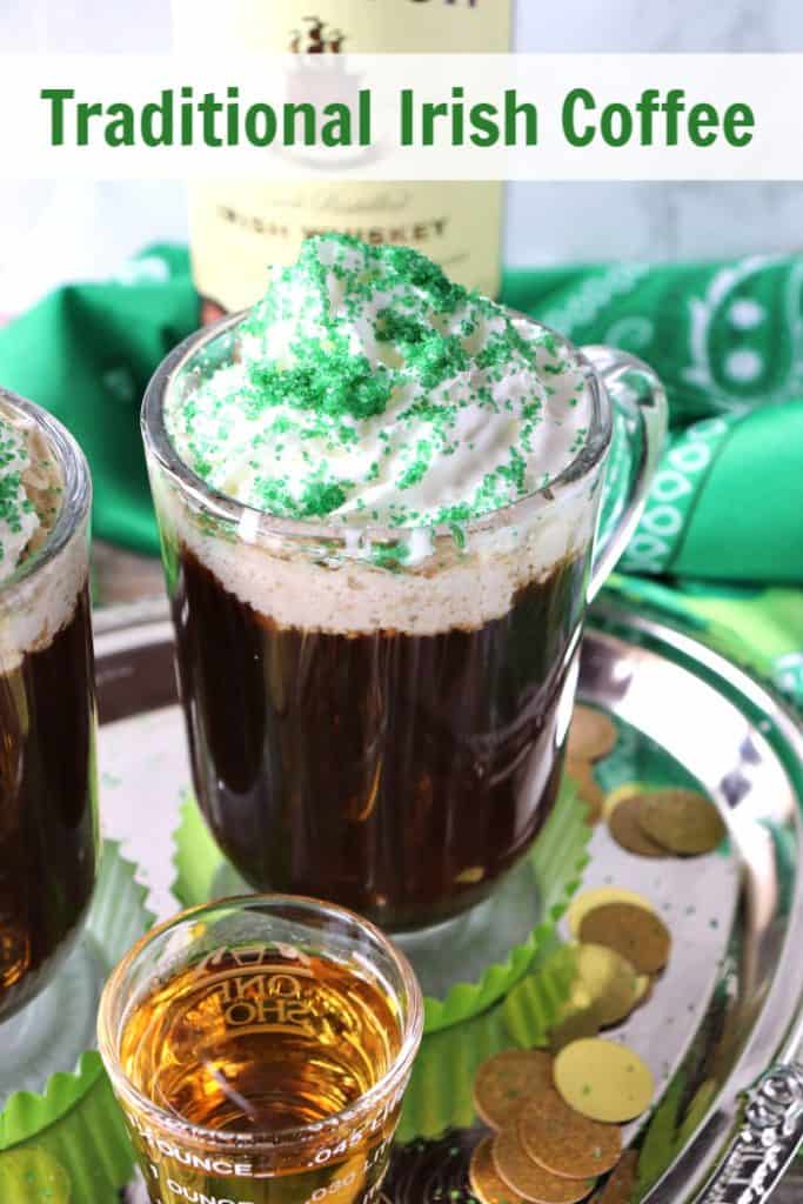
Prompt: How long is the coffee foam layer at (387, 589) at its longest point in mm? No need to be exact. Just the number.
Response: 74

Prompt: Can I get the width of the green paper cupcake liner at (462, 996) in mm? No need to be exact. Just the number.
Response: 84

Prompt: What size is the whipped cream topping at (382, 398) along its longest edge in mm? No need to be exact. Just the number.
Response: 76

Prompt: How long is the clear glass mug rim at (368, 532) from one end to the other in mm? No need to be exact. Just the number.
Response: 81

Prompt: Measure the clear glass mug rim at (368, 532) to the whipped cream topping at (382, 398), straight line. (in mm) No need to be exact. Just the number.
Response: 30

